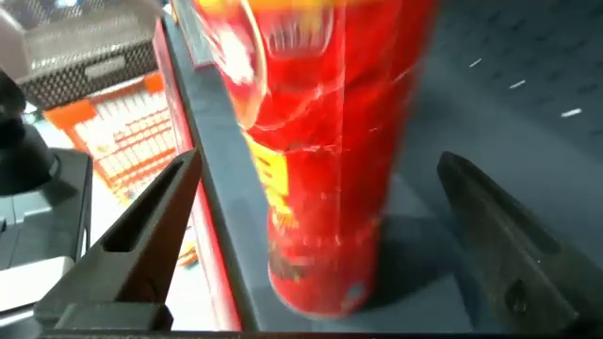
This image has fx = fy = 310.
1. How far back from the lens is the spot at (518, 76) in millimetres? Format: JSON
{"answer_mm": 292}
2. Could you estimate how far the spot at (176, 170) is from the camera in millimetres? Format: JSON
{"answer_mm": 105}
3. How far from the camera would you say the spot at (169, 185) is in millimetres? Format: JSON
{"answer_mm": 100}
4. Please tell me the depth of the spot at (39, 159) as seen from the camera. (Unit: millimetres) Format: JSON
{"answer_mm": 422}
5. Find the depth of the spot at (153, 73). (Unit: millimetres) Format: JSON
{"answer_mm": 669}
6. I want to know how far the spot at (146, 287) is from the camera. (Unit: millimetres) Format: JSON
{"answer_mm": 78}
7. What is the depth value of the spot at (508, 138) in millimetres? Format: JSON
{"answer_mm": 291}
